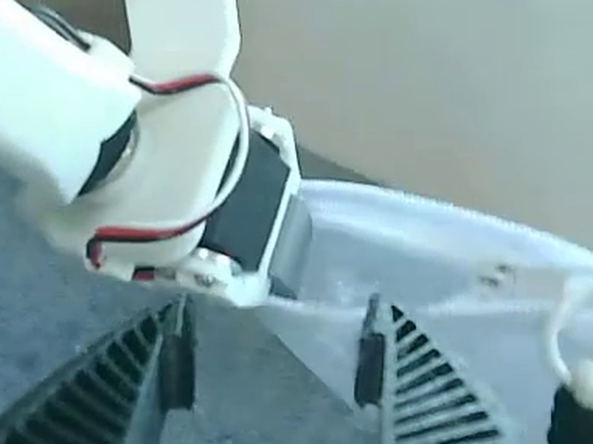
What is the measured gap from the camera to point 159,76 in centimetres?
17.7

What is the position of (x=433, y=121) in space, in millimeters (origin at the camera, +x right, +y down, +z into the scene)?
(113, -83, 583)

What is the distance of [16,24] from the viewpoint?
0.123 metres

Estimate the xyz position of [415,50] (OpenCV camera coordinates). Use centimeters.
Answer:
(9.6, -14.0, 57.1)

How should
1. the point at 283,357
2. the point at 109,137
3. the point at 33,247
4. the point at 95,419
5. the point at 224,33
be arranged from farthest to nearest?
the point at 33,247, the point at 283,357, the point at 224,33, the point at 109,137, the point at 95,419

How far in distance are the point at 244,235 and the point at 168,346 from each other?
6.5cm

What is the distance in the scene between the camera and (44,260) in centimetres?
50.5

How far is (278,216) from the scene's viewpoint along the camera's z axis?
0.607ft

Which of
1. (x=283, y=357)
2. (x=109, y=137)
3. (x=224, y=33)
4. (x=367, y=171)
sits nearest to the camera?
(x=109, y=137)

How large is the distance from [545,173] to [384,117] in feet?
0.494

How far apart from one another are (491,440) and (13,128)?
9.7 cm

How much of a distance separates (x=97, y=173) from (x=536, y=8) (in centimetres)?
41.9

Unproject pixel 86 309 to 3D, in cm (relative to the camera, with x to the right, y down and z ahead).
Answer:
(-13.8, 5.8, 45.7)

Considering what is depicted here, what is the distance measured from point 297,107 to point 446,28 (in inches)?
7.60

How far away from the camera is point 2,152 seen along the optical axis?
0.429ft

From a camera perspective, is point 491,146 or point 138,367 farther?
point 491,146

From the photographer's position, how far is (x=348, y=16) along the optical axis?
0.610 meters

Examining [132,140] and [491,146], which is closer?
[132,140]

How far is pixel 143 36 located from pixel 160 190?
0.155 feet

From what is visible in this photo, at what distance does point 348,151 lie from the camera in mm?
664

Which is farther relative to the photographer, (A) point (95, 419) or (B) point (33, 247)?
(B) point (33, 247)

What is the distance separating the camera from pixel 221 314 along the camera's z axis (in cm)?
46.2

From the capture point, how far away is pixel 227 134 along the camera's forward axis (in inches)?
6.52
